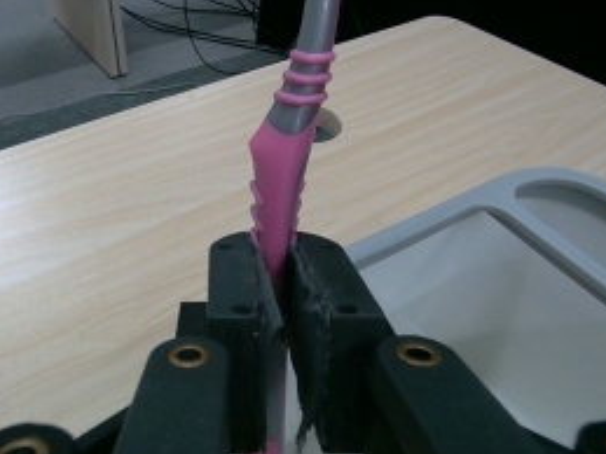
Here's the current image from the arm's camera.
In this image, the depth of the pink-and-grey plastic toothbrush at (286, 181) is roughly 9 cm.
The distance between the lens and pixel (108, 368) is 22 cm.
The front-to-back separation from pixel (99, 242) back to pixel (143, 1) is 162 cm.
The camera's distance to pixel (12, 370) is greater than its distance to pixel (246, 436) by 14 cm.
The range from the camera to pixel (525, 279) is 17 cm.
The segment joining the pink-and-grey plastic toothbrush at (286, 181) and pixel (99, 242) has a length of 21 cm.
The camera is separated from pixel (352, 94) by 42 cm.
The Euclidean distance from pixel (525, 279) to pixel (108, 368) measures 17 cm.
